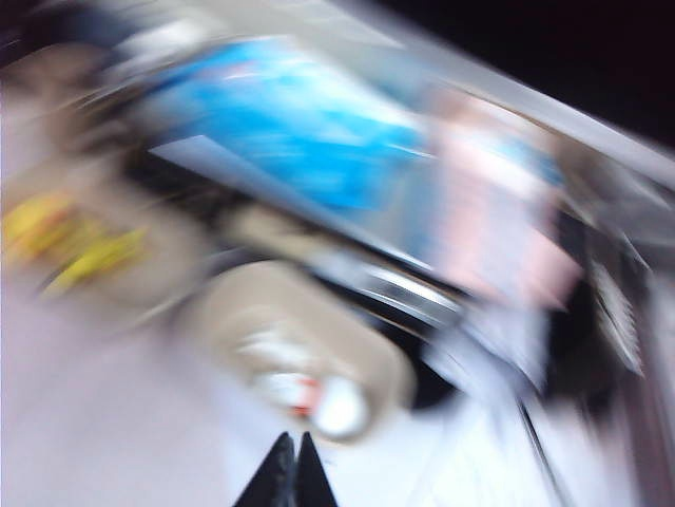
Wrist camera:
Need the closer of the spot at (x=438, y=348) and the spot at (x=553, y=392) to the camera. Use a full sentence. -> For the spot at (x=438, y=348) versus the spot at (x=553, y=392), closer to the camera is the spot at (x=438, y=348).
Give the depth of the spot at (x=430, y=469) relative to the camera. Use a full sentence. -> The estimated depth of the spot at (x=430, y=469) from the camera is 412 millimetres.
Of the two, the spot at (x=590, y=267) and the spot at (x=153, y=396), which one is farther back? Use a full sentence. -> Of the spot at (x=590, y=267) and the spot at (x=153, y=396), the one farther from the camera is the spot at (x=590, y=267).
